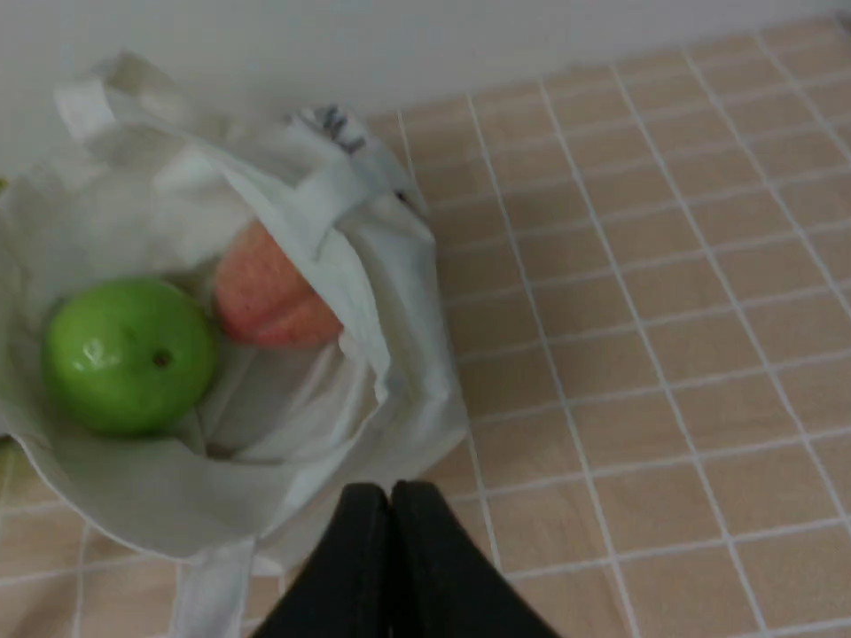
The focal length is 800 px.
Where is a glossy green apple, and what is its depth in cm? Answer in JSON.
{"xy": [128, 353], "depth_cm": 36.1}
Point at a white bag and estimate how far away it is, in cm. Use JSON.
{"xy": [338, 415], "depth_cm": 38.4}
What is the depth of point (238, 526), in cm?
33.2
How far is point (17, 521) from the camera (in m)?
0.41
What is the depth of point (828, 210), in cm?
43.8
